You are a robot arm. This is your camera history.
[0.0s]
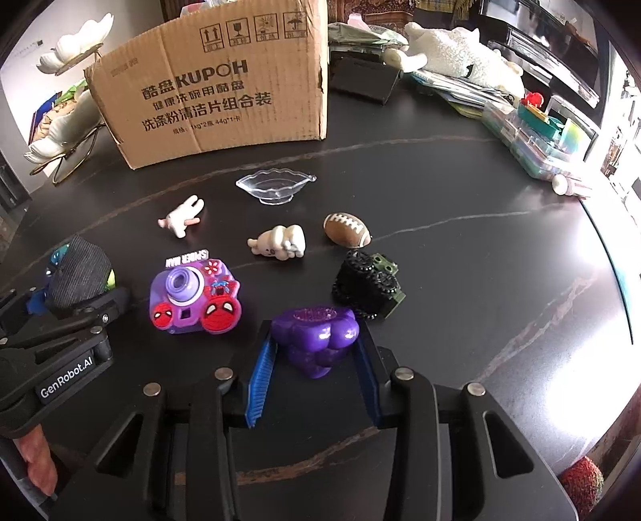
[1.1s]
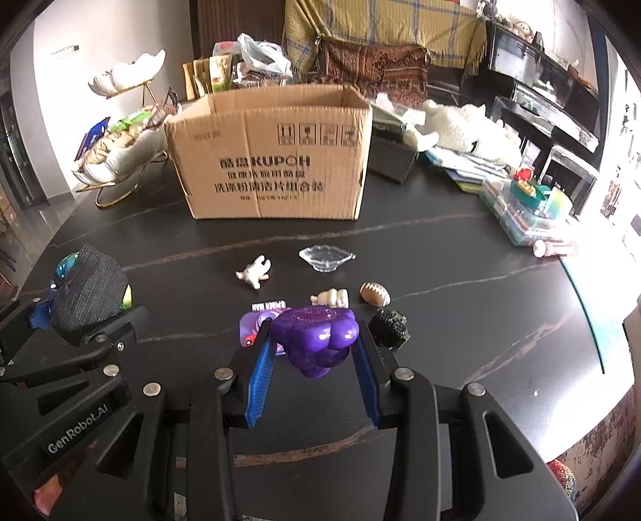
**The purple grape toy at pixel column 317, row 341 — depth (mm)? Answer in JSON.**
{"answer_mm": 91}

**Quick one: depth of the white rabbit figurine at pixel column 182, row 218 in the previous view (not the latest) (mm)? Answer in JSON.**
{"answer_mm": 167}

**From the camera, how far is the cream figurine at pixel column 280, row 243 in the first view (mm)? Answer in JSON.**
{"answer_mm": 144}

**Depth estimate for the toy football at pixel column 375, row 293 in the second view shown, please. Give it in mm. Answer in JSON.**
{"answer_mm": 230}

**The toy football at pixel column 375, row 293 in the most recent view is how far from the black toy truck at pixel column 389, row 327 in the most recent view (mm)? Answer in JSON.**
{"answer_mm": 42}

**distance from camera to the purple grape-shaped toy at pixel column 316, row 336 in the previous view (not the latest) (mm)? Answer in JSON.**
{"answer_mm": 93}

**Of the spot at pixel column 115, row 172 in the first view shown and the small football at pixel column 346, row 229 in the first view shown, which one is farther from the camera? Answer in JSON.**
{"answer": "spot at pixel column 115, row 172 in the first view shown"}

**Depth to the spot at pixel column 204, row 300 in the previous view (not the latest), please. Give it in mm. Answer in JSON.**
{"answer_mm": 125}

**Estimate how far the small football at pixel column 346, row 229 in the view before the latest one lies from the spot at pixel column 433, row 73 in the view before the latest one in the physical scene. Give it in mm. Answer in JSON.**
{"answer_mm": 407}

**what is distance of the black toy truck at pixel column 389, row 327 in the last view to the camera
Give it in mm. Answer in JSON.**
{"answer_mm": 196}

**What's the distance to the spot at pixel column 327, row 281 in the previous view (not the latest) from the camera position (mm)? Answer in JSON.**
{"answer_mm": 150}

